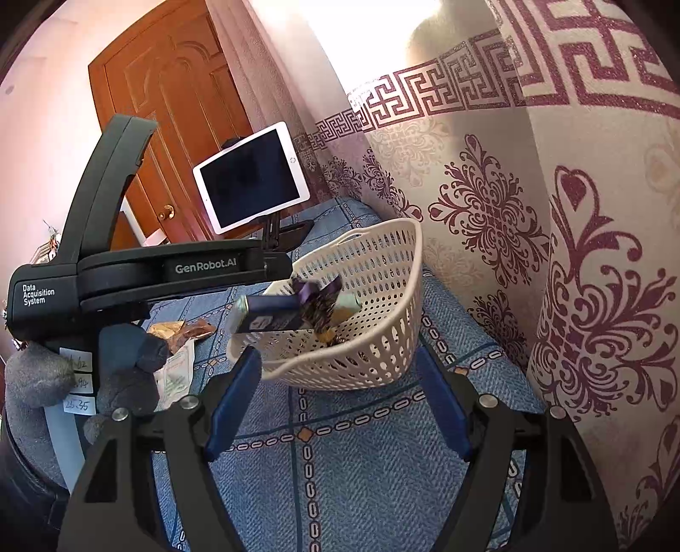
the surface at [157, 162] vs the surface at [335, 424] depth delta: 72.5 cm
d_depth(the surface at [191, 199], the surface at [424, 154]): 80.7 cm
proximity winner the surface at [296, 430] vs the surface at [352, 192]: the surface at [296, 430]
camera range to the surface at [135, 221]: 100.1 cm
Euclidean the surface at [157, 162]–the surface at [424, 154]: 122.7 cm
